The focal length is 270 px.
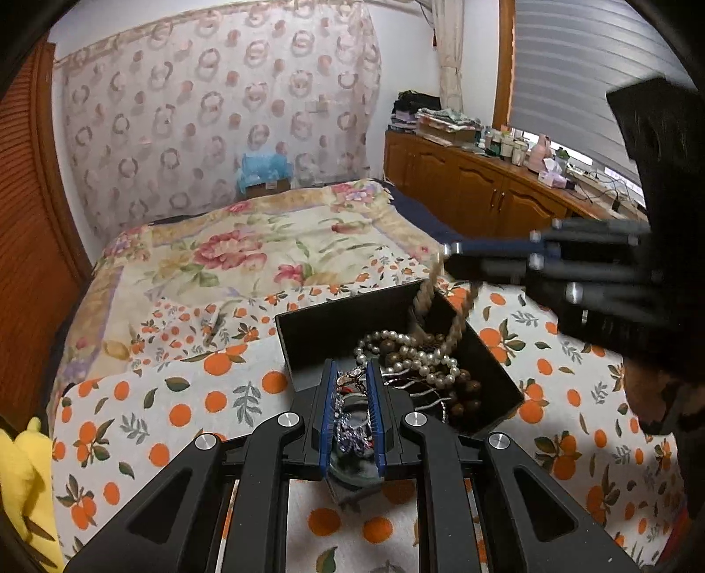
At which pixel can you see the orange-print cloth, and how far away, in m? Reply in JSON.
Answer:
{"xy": [176, 414], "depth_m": 0.174}

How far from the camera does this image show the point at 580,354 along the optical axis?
22.9 centimetres

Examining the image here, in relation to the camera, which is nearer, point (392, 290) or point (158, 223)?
point (392, 290)

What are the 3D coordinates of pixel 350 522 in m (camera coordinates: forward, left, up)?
(0.130, 0.001, -0.143)

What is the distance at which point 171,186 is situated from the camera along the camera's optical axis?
56.31 inches

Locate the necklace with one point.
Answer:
(428, 295)

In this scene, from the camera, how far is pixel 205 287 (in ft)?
2.369

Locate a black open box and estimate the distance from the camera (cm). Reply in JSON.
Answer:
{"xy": [326, 326], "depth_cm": 20.5}

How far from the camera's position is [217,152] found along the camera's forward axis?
1473mm

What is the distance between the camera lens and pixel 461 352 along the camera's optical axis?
194 mm

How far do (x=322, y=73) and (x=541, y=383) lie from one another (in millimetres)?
2054

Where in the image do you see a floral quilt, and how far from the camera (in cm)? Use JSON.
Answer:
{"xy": [246, 246], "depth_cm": 89.8}

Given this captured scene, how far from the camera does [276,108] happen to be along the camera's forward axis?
1.456 meters

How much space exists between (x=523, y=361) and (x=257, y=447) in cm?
25.5

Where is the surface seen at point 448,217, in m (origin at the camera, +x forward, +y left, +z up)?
(1.622, -0.621, 0.534)

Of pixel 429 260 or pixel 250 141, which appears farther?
pixel 250 141

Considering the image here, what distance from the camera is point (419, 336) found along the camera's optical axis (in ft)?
0.705

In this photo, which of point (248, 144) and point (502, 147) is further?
point (248, 144)

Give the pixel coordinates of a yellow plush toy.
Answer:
(21, 476)

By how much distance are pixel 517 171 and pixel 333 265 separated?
3.782 ft

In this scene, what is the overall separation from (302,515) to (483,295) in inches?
11.24

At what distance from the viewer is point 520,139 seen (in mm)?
1258
